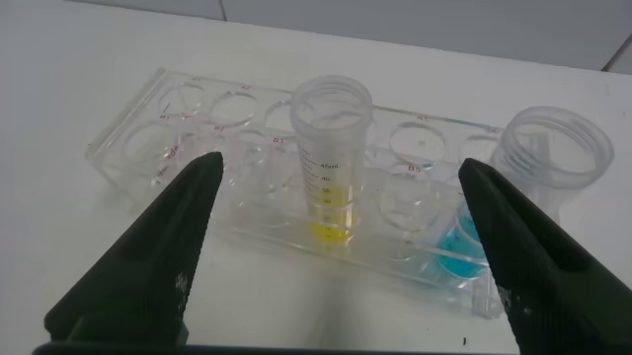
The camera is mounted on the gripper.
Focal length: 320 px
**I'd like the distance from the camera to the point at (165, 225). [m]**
Approximately 0.082m.

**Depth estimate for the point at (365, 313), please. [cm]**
Approximately 19.1cm.

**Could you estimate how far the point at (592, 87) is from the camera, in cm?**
Approximately 29.2cm.

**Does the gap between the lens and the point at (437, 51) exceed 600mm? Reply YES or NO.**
NO.

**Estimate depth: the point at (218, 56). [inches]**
Approximately 13.5in.

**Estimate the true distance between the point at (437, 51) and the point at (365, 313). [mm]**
Approximately 274mm.

